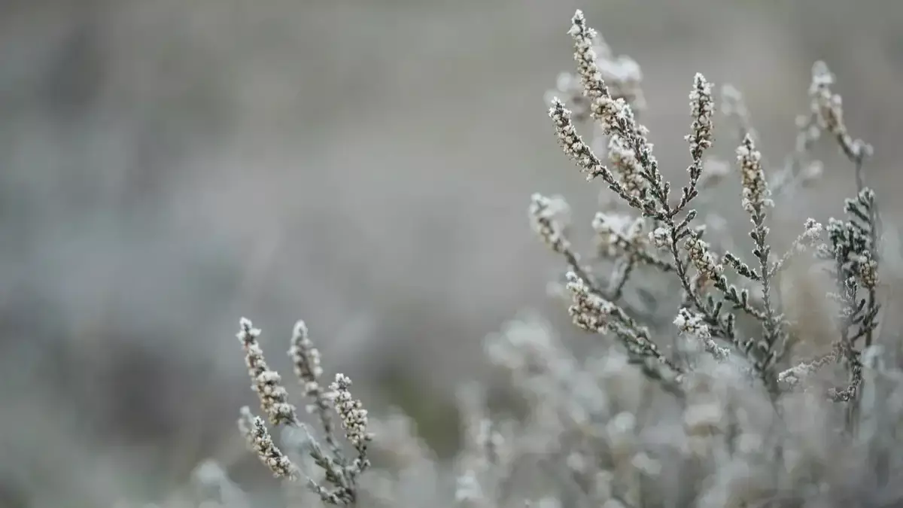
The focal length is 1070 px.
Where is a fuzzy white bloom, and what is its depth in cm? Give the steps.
Location: (265, 378)
Edges: (240, 320), (284, 423)
Apparent size = √((284 - 240)² + (423 - 320)²) = 112 px
Real size ≈ 4.3 cm
Depth = focal length · real size / apparent size = 1070 · 4.3 / 112 = 41.1 cm
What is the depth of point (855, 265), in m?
0.41
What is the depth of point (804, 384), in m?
0.41
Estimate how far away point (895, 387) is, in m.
0.39
